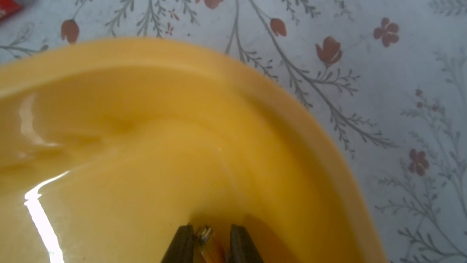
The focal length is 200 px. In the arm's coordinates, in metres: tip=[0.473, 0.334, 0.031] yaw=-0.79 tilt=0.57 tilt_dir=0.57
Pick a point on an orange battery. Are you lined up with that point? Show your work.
Orange battery: pixel (214, 255)
Spot straight below the gripper: (211, 235)
Offset right in the image ≈ 0.001 m
Offset up in the image ≈ -0.010 m
Image right, in the arm's axes = (cos(yaw), sin(yaw)) = (cos(-0.79), sin(-0.79)) = (0.704, -0.710)
Image up, in the arm's axes = (-sin(yaw), cos(yaw)) = (0.710, 0.704)
Move = offset right * image right + offset up * image up = 0.001 * (0.704, -0.710) + (-0.010) * (0.710, 0.704) = (-0.006, -0.008) m
New position = tip + move = (0.473, 0.334) + (-0.006, -0.008) = (0.467, 0.326) m
Length of the move = sqrt((-0.006)^2 + (-0.008)^2) = 0.010 m
Lined up (within 0.02 m)? 0.010 < 0.02, so yes
